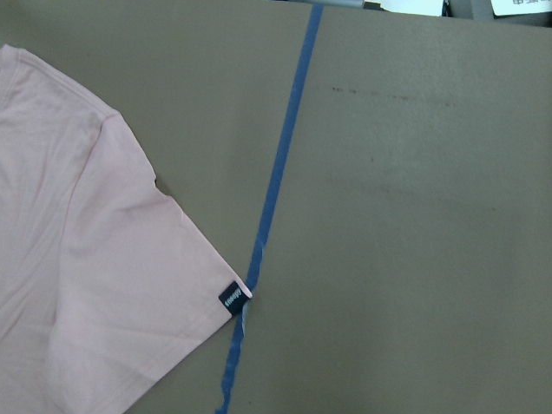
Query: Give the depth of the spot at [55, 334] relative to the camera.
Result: 34.1 centimeters
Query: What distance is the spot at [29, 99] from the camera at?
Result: 39.8 centimeters
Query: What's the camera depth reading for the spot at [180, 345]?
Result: 32.9 centimeters
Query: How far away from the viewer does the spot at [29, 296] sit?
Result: 35.2 centimeters
